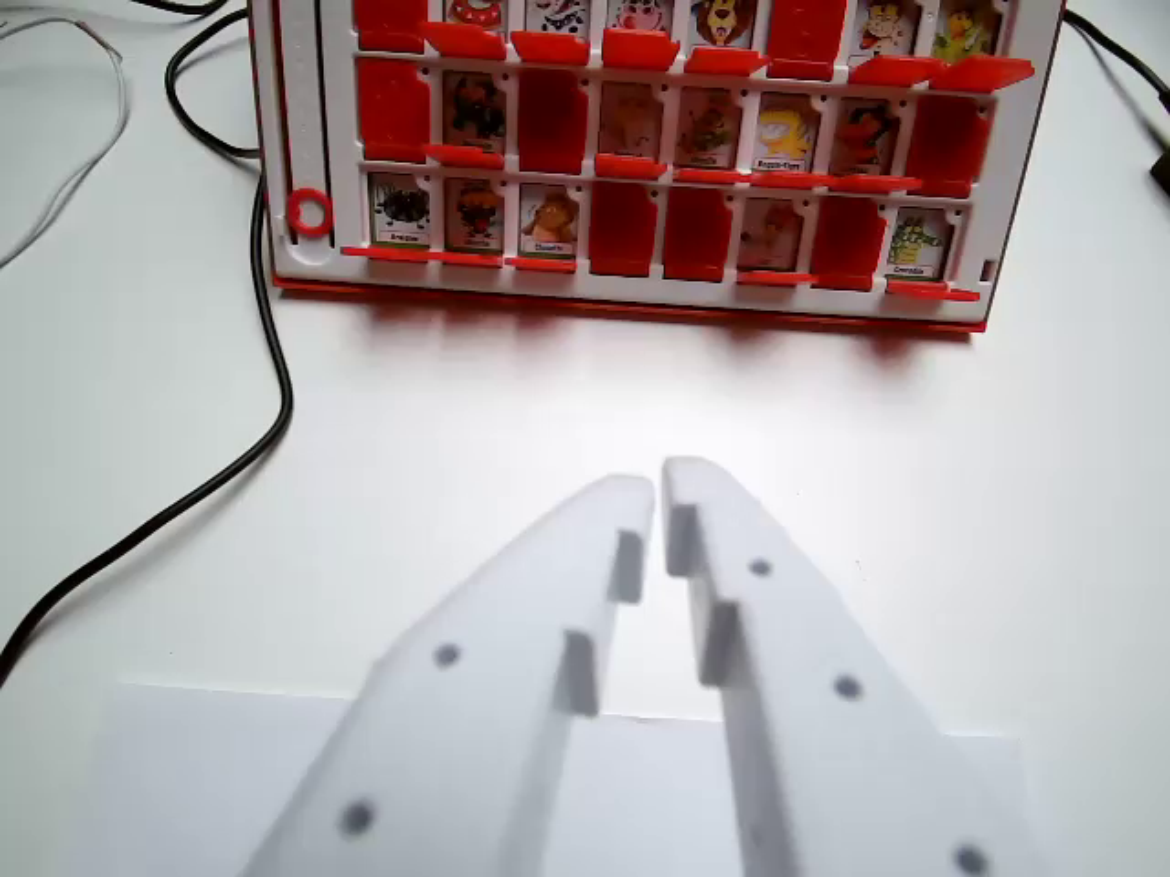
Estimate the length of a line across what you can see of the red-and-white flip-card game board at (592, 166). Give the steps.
True span ≈ 30.8 cm
Opposite edges: (264, 166), (1026, 166)
Apparent span = 1026 - 264 = 762 px
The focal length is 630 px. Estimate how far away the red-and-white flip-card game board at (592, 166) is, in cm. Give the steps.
Distance = focal length × true span / apparent span = 630 × 30.8 / 762 = 25.5 cm
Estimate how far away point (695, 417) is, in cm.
26.1
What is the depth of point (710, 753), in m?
0.20
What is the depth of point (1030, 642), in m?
0.22
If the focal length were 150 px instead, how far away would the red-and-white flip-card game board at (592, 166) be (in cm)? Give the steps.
Distance = focal length × true span / apparent span = 150 × 30.8 / 762 = 6.1 cm
